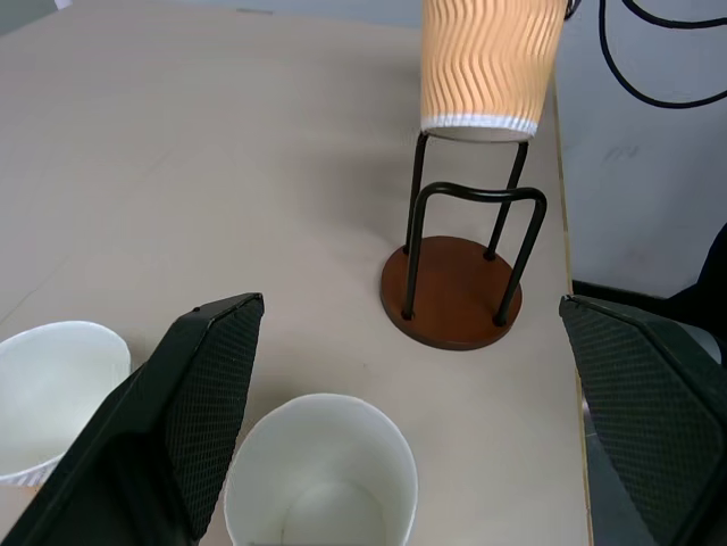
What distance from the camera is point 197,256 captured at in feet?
1.19

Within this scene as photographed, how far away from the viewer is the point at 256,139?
0.48 meters

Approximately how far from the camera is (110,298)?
0.33m

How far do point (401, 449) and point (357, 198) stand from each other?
0.27 meters

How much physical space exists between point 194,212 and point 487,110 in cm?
28.3

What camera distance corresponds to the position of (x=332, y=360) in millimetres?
300

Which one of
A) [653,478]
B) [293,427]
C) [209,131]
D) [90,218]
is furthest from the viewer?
[209,131]

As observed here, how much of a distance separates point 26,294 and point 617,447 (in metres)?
0.40

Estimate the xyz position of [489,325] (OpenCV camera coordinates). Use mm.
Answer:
(86, 35, 308)

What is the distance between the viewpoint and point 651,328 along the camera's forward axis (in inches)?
2.94

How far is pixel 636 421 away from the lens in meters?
0.07

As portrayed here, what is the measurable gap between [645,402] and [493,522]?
19.9 cm

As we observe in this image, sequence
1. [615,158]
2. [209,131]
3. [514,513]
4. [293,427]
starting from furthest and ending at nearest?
[615,158]
[209,131]
[514,513]
[293,427]

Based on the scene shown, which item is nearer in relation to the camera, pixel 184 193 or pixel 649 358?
pixel 649 358

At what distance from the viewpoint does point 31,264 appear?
1.169 feet

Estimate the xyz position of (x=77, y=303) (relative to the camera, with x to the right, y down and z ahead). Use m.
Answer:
(-0.213, 0.020, 0.330)

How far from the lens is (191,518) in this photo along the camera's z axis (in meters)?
0.07

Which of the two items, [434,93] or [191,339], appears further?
[434,93]

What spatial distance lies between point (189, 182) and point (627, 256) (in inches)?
36.20

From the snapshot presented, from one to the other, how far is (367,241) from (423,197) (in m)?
0.14

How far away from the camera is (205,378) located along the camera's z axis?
0.233 ft

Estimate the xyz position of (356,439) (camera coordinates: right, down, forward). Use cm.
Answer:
(-0.3, 7.5, 20.5)

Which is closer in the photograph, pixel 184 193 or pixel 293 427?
pixel 293 427
